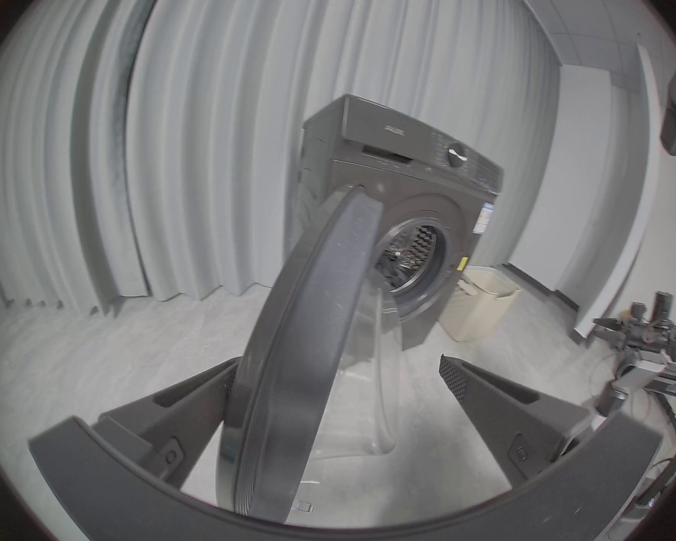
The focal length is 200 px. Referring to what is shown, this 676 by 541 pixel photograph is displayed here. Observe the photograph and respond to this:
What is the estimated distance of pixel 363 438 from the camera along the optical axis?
53.4cm

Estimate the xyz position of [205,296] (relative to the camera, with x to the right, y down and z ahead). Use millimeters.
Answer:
(-699, 141, 931)

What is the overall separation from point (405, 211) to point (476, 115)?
1.208 metres

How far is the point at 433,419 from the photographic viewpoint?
0.603 metres

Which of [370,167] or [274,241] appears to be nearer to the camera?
[370,167]

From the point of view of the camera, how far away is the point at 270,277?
1049 millimetres

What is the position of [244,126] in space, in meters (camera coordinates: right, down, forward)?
(-0.372, -0.562, 0.620)

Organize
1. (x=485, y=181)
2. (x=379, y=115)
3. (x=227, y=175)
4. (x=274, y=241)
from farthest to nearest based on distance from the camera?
(x=274, y=241)
(x=227, y=175)
(x=485, y=181)
(x=379, y=115)

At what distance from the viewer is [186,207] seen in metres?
0.671

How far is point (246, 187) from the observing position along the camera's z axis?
0.775 m

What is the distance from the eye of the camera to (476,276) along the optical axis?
1066 millimetres

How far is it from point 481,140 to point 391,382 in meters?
1.582

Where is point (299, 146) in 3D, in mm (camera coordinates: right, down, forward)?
(-163, -515, 727)

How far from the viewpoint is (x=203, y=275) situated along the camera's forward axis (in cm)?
87.8

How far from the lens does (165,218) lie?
68.5 centimetres

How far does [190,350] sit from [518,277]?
3293mm

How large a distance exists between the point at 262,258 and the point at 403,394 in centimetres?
90.2

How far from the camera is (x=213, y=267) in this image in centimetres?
92.2

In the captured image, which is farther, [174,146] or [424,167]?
[174,146]

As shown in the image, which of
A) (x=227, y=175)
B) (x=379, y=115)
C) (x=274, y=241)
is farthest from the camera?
(x=274, y=241)

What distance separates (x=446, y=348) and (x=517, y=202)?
184.1 cm

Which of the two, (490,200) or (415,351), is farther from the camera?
(415,351)

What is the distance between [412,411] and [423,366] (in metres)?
0.239
